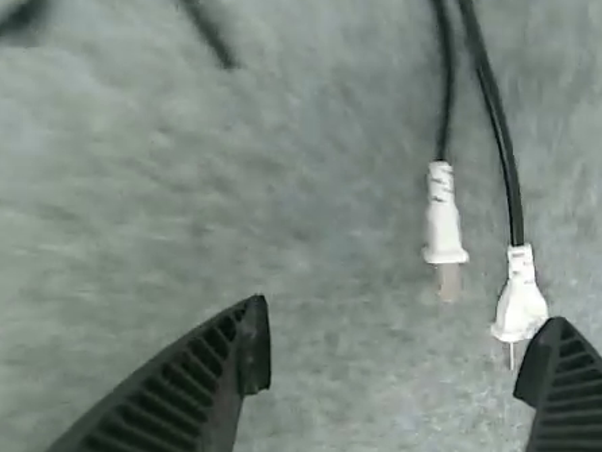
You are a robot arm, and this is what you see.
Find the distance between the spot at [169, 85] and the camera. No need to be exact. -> 21 cm
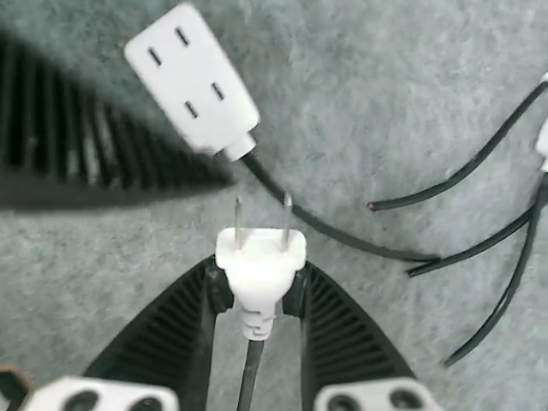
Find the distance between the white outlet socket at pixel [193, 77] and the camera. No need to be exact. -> 15 cm
